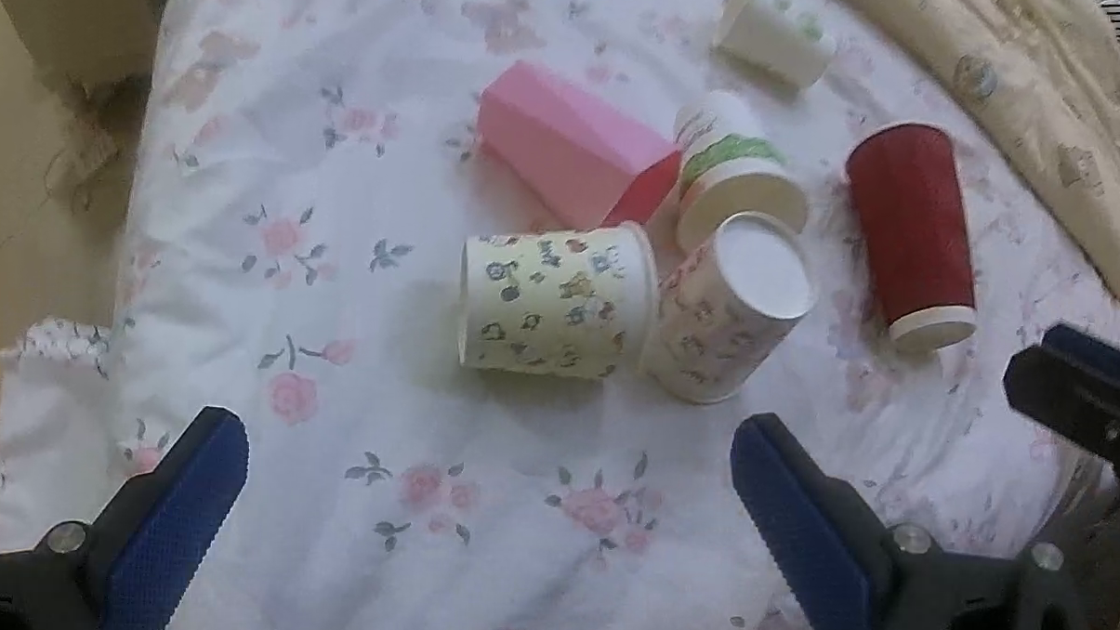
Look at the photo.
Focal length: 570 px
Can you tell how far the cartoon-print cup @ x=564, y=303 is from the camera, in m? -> 0.210 m
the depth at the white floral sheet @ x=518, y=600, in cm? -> 19.2 cm
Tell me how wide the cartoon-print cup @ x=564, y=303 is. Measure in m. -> 0.072 m
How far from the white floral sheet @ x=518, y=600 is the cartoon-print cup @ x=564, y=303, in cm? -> 11.8 cm
